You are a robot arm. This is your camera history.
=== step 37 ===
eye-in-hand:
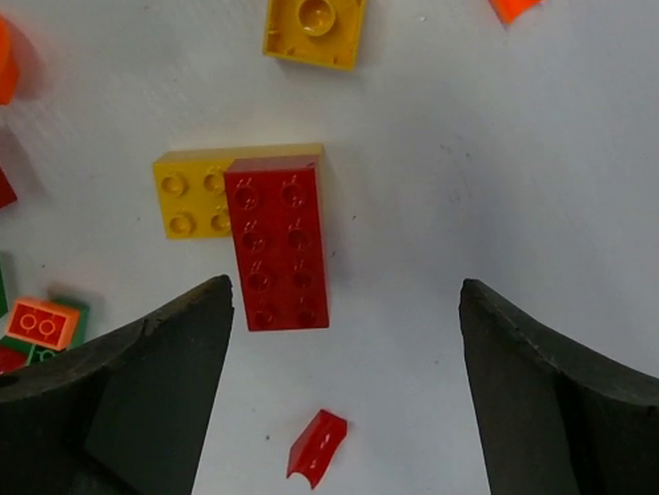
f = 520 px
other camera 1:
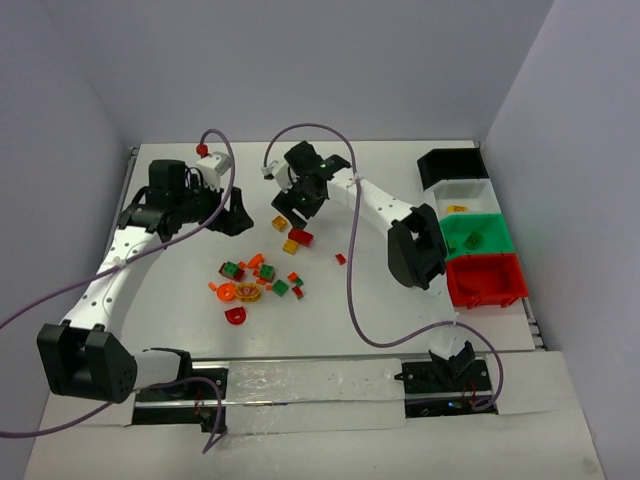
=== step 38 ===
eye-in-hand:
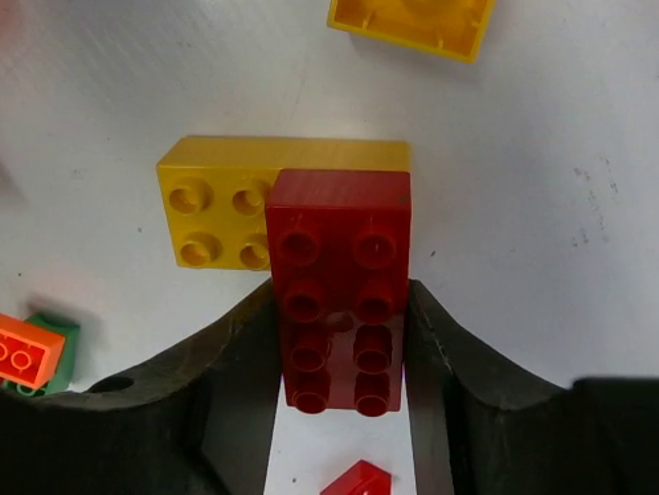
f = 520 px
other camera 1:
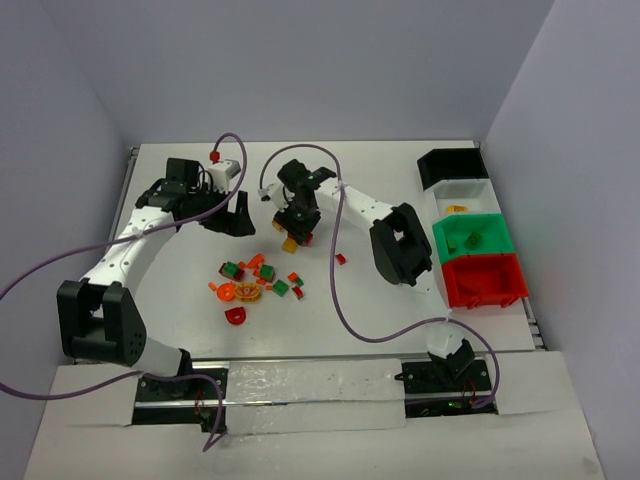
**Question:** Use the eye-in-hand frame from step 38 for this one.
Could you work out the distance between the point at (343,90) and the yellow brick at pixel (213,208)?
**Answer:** About 0.046 meters

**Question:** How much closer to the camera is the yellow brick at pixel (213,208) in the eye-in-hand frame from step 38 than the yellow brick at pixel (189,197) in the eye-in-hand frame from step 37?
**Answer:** 0.066 meters

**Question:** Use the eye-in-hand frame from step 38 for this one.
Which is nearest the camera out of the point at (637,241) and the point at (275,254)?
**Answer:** The point at (275,254)

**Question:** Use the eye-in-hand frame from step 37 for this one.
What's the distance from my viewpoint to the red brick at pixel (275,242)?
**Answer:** About 0.190 meters

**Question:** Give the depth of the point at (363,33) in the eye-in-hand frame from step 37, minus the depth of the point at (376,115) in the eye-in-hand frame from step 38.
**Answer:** 0.054 meters

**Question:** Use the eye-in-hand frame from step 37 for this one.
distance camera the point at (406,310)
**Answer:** About 0.239 meters

